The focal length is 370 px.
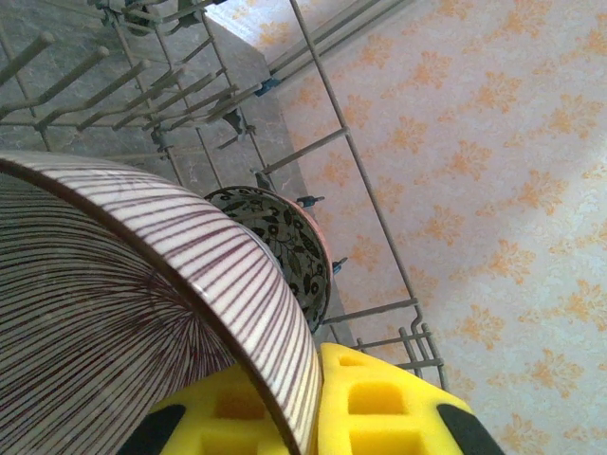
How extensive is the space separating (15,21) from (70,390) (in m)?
0.286

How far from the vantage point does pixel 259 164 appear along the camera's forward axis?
47.4cm

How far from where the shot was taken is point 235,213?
239 mm

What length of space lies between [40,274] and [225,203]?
13.7 centimetres

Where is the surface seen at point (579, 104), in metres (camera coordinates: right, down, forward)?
(0.324, -0.142, 0.436)

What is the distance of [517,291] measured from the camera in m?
0.467

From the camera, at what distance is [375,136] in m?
0.567

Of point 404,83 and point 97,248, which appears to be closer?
point 97,248

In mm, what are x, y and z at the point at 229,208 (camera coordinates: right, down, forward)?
(-50, -10, 238)

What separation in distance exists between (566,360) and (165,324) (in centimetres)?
49.4

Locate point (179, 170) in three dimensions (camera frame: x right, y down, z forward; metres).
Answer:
(-0.121, -0.052, 0.351)

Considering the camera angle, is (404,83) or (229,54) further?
(404,83)

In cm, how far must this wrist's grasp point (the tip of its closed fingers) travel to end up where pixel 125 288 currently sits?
6.6

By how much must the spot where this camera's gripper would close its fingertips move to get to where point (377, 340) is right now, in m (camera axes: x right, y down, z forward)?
(0.106, 0.141, 0.466)

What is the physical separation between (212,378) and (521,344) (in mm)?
501

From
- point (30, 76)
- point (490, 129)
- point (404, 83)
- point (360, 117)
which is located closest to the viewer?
point (30, 76)

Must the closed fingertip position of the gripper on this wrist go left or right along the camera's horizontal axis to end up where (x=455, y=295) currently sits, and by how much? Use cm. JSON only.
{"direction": "right", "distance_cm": 20.2}

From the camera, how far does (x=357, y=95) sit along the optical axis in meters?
0.583

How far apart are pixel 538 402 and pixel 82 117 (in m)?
0.575

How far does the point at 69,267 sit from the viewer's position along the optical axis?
0.357ft

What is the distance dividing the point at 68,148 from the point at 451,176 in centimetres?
44.4

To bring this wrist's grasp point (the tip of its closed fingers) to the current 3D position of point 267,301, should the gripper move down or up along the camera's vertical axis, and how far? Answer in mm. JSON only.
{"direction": "up", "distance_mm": 21}

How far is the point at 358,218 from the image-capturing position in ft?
1.902

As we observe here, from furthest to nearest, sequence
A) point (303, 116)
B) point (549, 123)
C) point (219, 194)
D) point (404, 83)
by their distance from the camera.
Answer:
point (303, 116) > point (404, 83) > point (549, 123) > point (219, 194)

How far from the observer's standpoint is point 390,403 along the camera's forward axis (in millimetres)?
69

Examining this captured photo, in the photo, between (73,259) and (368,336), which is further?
(368,336)

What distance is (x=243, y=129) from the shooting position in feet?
1.057
